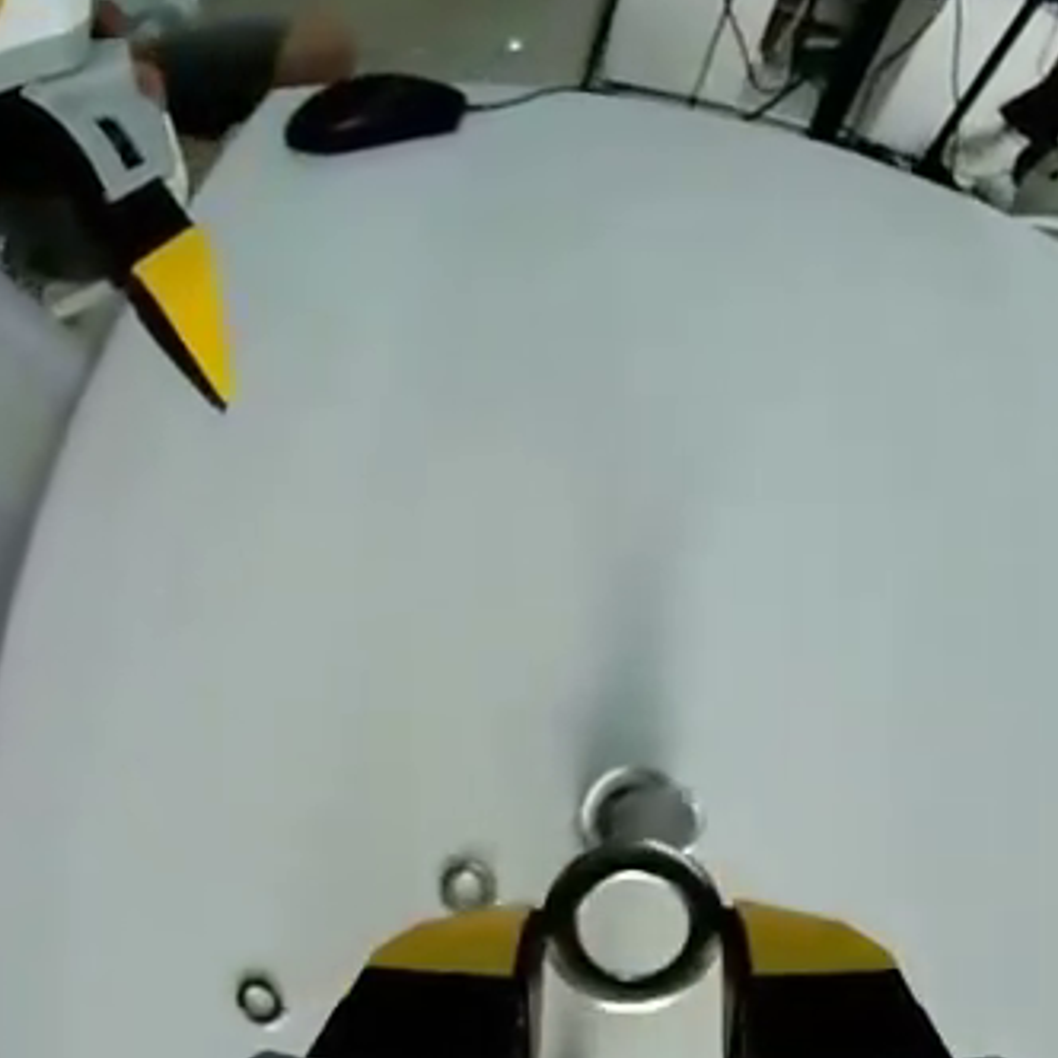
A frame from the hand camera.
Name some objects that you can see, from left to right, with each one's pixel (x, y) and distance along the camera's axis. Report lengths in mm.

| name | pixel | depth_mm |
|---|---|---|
| metal bolt | [259, 999] | 185 |
| black computer mouse | [355, 113] | 295 |
| metal bolt | [466, 884] | 210 |

